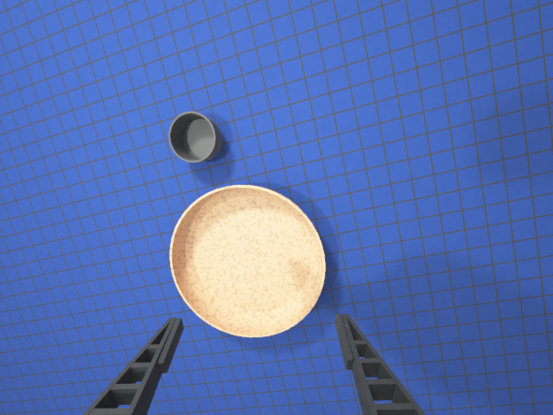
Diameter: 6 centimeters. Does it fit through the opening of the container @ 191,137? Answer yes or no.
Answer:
no
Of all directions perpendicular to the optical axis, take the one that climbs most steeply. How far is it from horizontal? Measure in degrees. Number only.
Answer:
13
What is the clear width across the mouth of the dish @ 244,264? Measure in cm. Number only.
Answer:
11
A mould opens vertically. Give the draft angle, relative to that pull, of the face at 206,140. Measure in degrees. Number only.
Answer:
90
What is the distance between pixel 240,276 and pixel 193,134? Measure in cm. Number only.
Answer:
11
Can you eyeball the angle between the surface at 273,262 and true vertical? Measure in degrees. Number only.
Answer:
90
